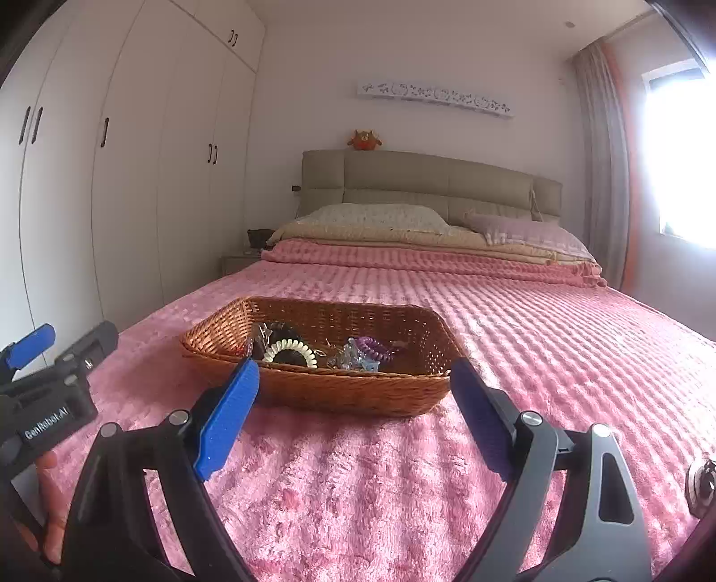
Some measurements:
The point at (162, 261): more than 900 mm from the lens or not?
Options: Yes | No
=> Yes
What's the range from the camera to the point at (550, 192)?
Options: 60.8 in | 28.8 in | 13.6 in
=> 60.8 in
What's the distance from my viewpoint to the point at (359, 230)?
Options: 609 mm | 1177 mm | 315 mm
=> 1177 mm
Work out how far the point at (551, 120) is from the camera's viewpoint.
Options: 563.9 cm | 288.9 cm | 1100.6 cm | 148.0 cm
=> 148.0 cm
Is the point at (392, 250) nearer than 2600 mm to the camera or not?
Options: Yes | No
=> Yes
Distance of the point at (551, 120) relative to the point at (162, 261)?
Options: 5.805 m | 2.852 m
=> 2.852 m
